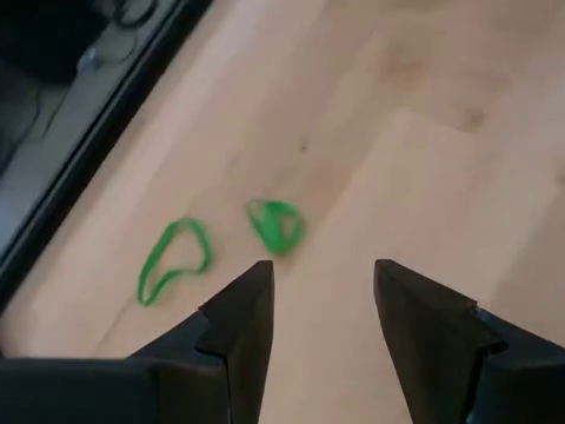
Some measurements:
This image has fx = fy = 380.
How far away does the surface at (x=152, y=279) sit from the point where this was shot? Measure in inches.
10.4 in, roughly.
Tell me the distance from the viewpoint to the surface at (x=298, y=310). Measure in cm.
That's 21.1 cm.
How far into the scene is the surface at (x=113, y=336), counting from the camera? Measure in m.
Roughly 0.263 m.
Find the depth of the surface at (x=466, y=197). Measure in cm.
Depth: 19.1 cm.
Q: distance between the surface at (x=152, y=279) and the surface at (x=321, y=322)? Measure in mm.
Around 127 mm.
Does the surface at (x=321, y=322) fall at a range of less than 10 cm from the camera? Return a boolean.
false
